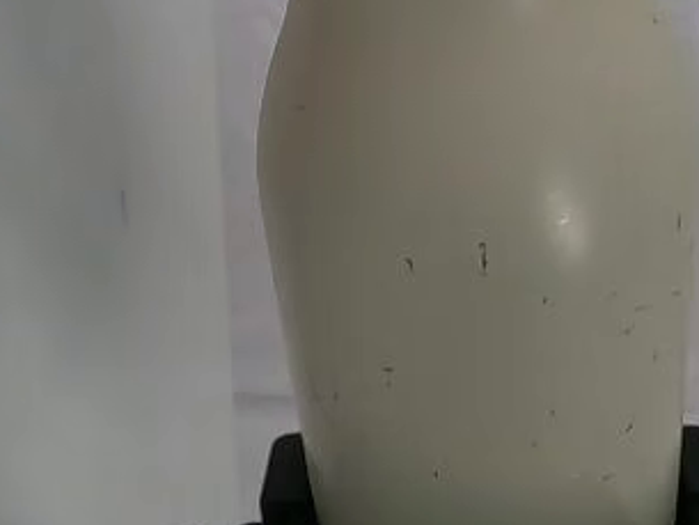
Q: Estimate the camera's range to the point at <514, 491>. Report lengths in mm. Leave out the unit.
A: 141
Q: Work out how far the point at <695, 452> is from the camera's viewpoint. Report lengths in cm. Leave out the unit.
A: 16
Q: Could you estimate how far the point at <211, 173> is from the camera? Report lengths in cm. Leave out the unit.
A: 50
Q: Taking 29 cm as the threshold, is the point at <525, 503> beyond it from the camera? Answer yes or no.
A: No.
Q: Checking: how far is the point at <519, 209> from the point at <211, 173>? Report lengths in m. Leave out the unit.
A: 0.40
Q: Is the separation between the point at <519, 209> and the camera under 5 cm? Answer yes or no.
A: No.
